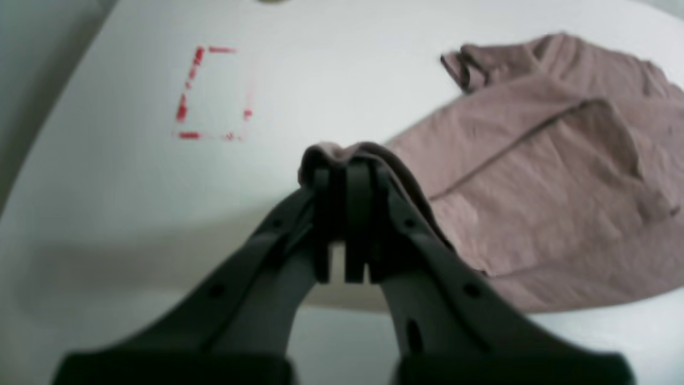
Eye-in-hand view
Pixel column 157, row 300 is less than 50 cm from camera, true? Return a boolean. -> True
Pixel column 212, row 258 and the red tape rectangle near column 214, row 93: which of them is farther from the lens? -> the red tape rectangle near column 214, row 93
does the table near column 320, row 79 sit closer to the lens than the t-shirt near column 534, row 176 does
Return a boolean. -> False
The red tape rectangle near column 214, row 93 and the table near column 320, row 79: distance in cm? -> It's about 13.1 cm.
